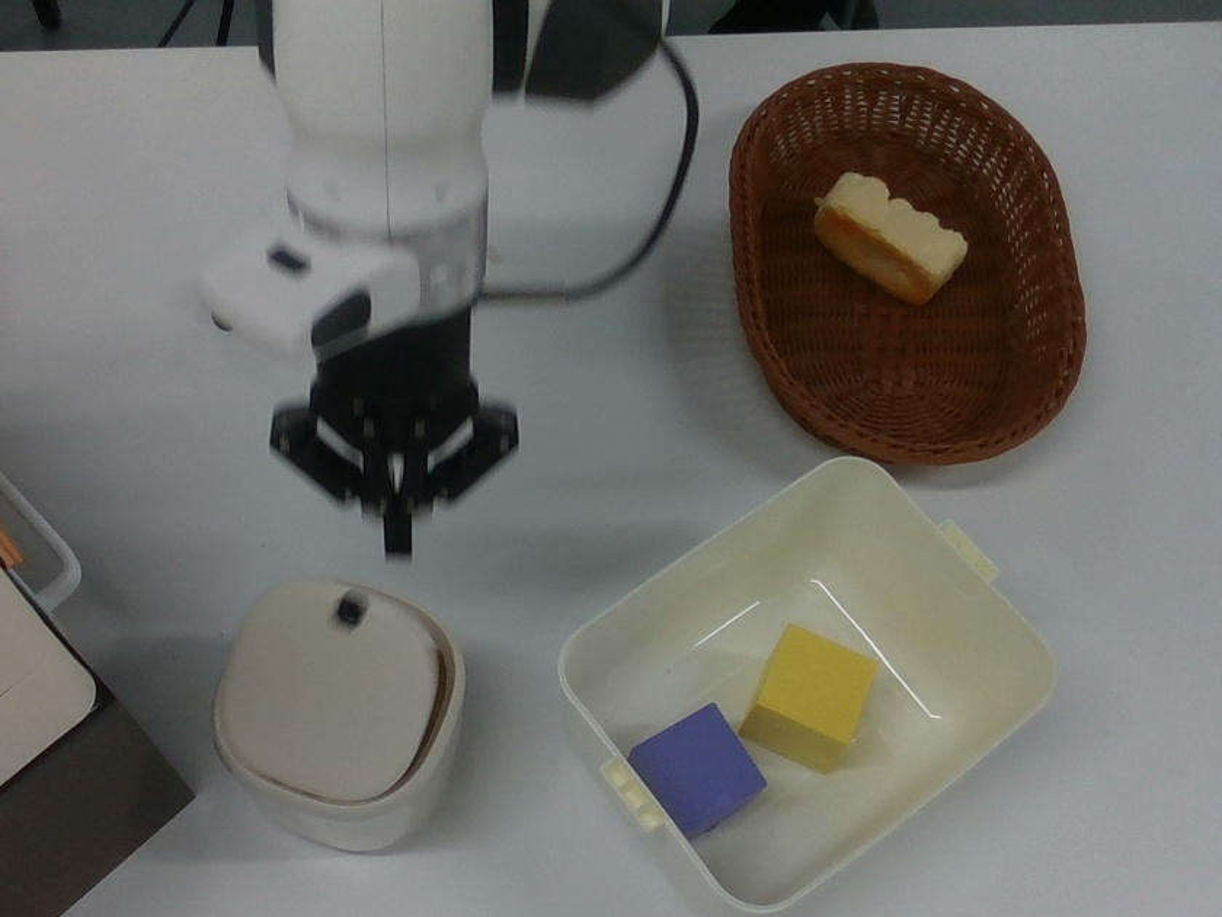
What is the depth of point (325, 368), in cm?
60.6
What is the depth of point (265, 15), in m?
0.55
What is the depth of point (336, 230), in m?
0.54
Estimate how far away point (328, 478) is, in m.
0.66
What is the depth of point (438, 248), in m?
0.54
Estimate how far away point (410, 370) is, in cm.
58.8
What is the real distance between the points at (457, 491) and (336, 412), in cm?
7.8
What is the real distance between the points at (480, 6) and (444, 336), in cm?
15.0
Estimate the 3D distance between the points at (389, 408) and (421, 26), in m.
0.18
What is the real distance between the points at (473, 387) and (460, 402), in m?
0.02
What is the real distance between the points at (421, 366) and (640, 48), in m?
0.17
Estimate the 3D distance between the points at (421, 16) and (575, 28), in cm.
11.0
